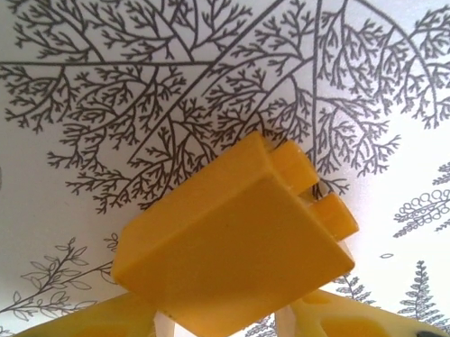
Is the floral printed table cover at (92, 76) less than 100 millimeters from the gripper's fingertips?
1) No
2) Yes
2
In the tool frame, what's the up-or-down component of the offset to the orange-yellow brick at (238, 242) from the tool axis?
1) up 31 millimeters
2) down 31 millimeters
1
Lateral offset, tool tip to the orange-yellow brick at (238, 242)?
right 2 millimeters
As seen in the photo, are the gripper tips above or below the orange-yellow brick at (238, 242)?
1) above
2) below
2
